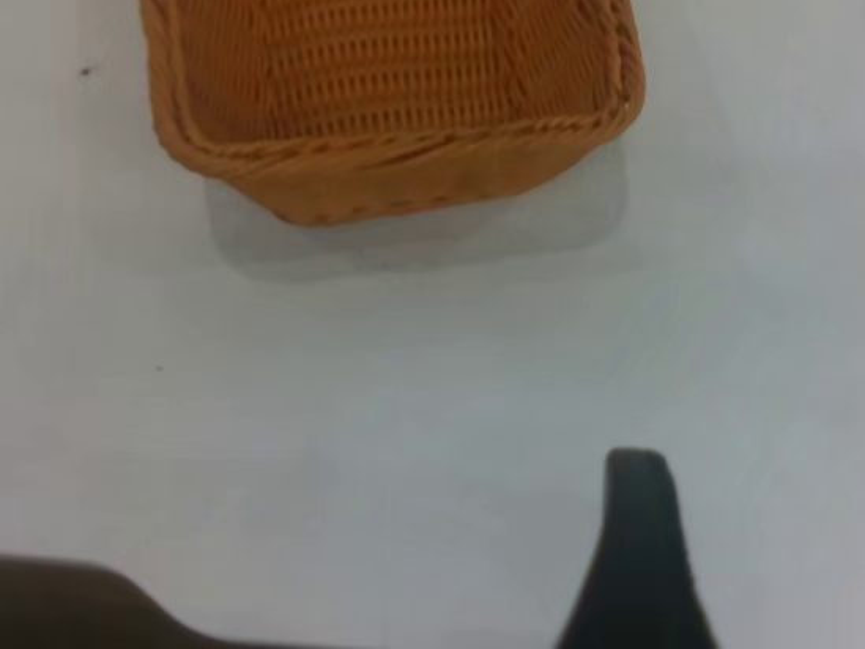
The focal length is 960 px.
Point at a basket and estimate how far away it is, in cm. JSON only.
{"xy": [366, 54], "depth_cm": 49.4}
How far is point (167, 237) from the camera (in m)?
0.462
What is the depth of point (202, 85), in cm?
40.4
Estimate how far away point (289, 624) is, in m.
0.388
